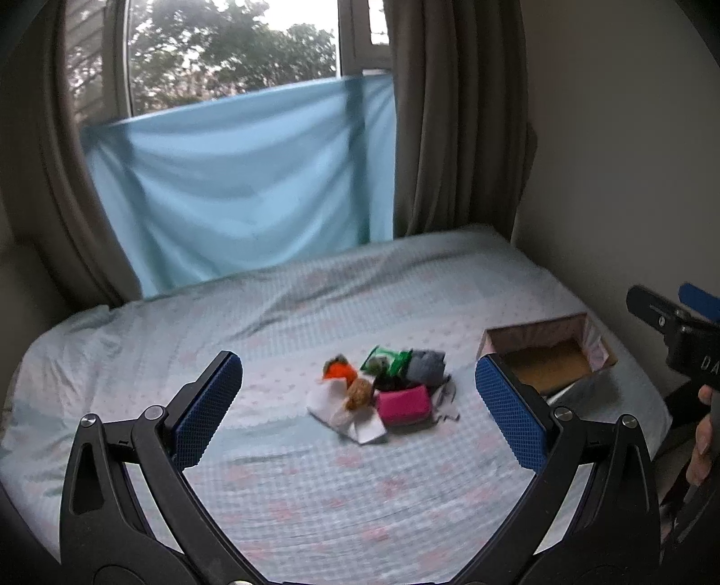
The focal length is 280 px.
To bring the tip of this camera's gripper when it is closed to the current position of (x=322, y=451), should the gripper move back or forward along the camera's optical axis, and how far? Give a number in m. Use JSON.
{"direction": "forward", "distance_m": 0.315}

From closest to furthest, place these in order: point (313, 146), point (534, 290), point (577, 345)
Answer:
point (577, 345), point (534, 290), point (313, 146)

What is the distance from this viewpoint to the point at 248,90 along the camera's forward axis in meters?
0.752

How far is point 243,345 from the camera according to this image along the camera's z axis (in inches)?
25.71

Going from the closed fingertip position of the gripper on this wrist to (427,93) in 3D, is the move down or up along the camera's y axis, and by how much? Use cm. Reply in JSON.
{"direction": "up", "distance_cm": 62.1}

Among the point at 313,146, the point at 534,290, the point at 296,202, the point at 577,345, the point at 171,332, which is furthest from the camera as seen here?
the point at 296,202

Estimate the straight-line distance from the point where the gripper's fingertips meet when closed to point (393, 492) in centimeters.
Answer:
41.8

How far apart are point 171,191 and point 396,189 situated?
2.799ft

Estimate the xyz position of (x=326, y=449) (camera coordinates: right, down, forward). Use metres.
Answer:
(-0.067, 0.320, 0.448)

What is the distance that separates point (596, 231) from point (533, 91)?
57.9cm

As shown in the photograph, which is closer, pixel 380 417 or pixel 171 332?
pixel 380 417

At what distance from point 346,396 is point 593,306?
89.6cm

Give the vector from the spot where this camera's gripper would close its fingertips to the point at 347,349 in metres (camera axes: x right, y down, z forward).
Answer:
(-0.034, 0.131, 0.513)

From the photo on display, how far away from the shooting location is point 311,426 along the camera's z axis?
1.601 feet

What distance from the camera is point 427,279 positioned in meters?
0.822

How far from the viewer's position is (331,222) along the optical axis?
111.6 centimetres

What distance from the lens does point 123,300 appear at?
79.7 centimetres

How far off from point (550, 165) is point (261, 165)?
3.522 ft

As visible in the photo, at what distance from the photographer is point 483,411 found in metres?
0.485

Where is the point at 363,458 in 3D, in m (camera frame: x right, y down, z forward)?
(0.003, 0.330, 0.433)

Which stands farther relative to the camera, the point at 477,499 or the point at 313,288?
the point at 313,288

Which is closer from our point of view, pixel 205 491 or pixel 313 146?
pixel 205 491

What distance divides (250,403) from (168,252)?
78.3cm

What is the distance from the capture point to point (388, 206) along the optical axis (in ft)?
3.603

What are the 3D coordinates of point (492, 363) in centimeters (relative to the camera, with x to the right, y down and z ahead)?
(5.5, 3.5, 10.4)

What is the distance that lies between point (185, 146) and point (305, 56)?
1.764 feet

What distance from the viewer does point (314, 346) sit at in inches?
25.71
